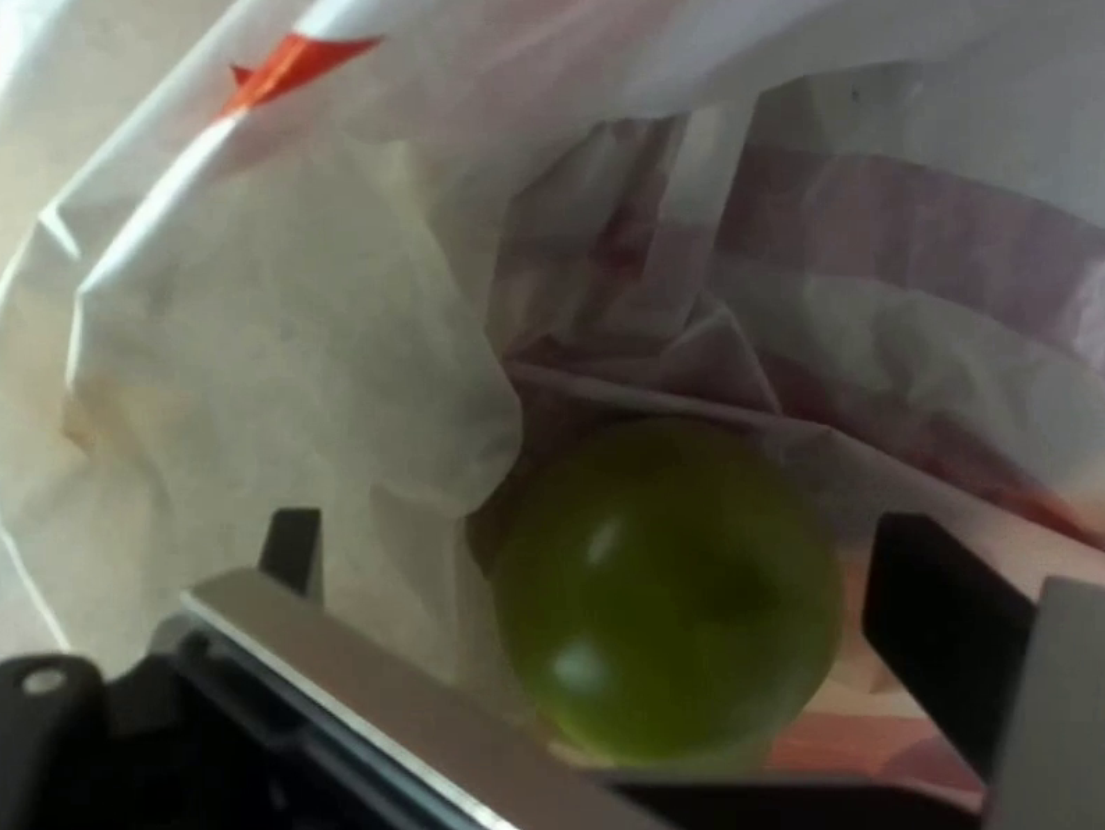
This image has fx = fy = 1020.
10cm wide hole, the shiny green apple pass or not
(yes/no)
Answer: Yes.
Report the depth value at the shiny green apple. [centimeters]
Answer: 17.4cm.
